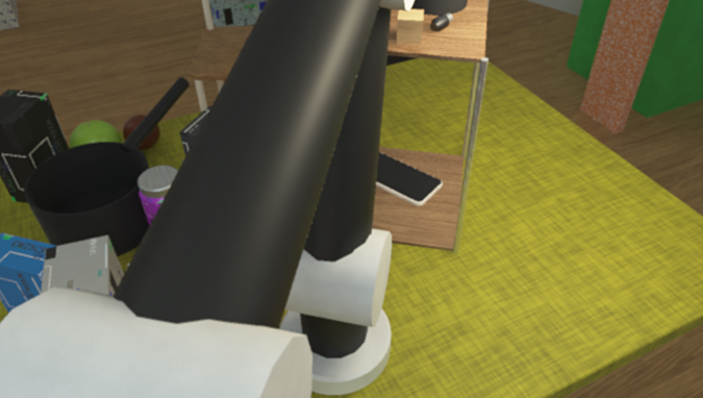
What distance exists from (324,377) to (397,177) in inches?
15.78

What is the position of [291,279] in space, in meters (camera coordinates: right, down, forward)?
(-0.031, 0.041, 0.298)

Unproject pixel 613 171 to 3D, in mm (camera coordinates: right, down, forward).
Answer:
(454, -48, 997)

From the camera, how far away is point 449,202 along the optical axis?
0.933 metres

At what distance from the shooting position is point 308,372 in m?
0.282

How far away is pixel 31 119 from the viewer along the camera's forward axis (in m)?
0.880

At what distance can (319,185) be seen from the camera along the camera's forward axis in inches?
13.13

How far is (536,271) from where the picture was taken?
0.828 m

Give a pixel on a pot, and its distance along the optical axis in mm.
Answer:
(97, 187), 961 mm

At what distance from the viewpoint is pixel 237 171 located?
0.966ft

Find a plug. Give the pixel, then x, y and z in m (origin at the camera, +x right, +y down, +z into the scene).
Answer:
[441, 22], at (0.108, -0.212, 0.694)

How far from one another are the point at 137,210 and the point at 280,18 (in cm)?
55.8

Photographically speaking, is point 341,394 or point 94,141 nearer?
point 341,394

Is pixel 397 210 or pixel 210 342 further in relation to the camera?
pixel 397 210

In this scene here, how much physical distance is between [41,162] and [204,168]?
29.07 inches

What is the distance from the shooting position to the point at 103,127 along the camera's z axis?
0.988 meters

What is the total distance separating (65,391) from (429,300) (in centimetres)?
61.7

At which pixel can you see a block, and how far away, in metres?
[409, 26], 0.669 metres

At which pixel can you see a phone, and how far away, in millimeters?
[405,180], 963 millimeters

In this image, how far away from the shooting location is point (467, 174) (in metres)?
0.757

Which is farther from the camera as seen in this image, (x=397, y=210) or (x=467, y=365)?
(x=397, y=210)
